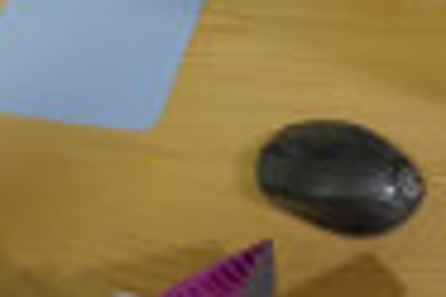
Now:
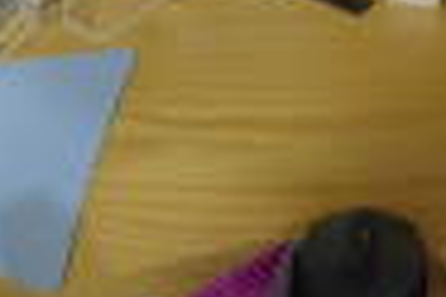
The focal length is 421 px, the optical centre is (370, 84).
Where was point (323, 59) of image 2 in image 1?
out of view
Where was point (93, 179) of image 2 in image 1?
[188, 51]
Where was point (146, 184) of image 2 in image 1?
[239, 55]
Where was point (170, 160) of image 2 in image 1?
[258, 41]
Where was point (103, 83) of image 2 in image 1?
out of view
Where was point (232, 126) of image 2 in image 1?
[306, 25]
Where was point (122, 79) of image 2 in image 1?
out of view
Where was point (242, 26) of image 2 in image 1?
out of view
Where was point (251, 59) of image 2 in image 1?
out of view
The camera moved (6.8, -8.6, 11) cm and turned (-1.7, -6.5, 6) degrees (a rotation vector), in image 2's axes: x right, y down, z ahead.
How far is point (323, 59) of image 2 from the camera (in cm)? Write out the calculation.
In image 1: out of view, so can't triangulate
Depth ≈ 29.9 cm
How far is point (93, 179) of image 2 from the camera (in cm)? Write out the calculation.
In image 1: (188, 51)
Lens distortion: too large to triangulate
Depth ≈ 22.8 cm
